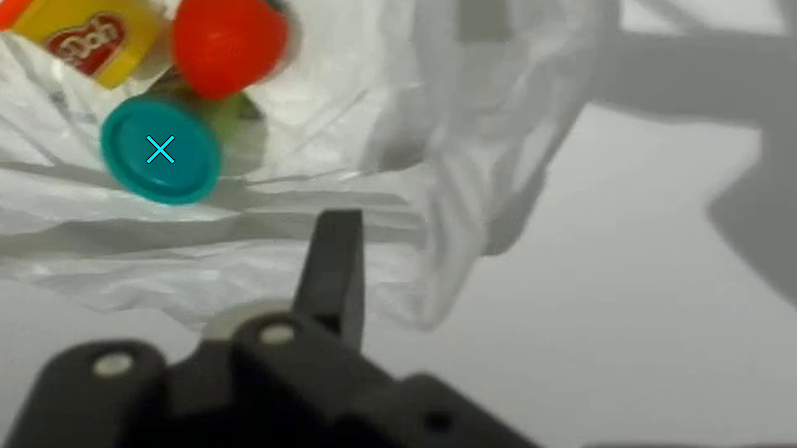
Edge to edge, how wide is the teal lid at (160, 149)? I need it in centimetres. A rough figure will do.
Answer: 5
